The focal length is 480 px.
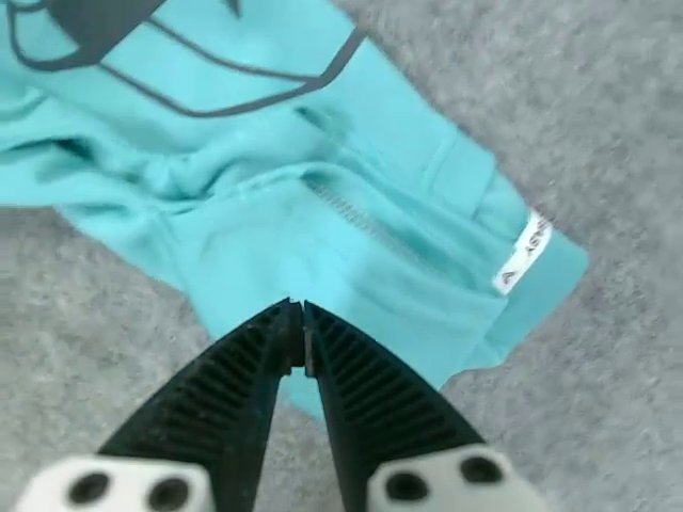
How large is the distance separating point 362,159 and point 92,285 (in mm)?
111

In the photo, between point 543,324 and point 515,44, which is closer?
point 515,44

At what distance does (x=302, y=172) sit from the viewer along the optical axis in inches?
6.81

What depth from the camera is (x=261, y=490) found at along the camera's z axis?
0.23 meters

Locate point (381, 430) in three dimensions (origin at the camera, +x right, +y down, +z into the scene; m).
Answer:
(0.008, 0.033, 0.088)

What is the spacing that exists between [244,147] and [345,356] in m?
0.09

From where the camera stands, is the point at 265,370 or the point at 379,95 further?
the point at 379,95

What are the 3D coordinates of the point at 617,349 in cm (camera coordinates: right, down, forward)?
(13.2, 4.7, 22.9)

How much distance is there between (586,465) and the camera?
0.25 m

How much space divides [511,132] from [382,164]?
5.3cm

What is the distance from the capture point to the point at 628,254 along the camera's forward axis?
214 millimetres

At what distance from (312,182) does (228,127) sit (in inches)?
1.36

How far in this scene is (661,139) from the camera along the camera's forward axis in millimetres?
200

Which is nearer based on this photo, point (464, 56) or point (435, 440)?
point (435, 440)

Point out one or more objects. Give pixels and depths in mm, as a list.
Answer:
- teal shirt [320, 213]: 178 mm

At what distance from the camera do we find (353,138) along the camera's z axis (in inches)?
6.91

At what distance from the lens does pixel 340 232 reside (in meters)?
0.18

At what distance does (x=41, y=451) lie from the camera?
20.1cm
